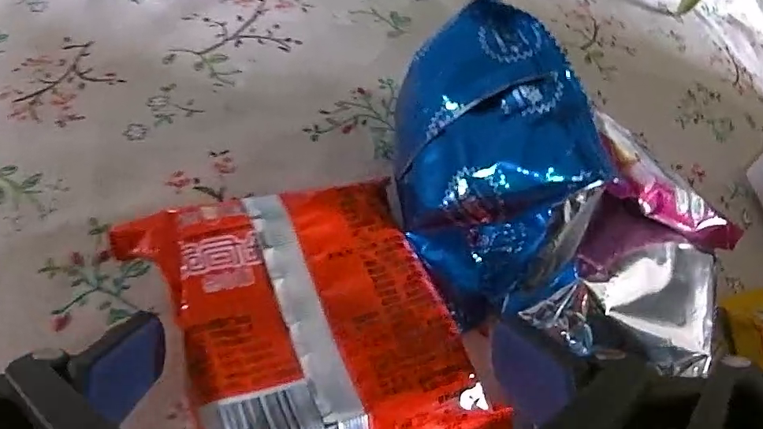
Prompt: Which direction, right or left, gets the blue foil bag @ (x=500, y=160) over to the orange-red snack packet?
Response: left

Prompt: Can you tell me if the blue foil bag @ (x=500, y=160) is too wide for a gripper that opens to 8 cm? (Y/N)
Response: N

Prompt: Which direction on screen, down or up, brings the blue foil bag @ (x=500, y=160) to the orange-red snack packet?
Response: down

